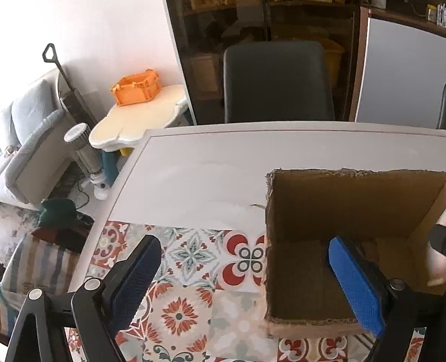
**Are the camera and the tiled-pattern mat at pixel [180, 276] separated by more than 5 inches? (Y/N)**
Y

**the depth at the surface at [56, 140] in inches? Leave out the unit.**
58

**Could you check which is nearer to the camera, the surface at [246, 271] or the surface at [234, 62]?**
surface at [246, 271]

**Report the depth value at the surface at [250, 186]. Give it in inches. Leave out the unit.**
16

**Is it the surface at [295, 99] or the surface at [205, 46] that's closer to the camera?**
surface at [295, 99]

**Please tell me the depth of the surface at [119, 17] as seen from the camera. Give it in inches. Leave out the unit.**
44

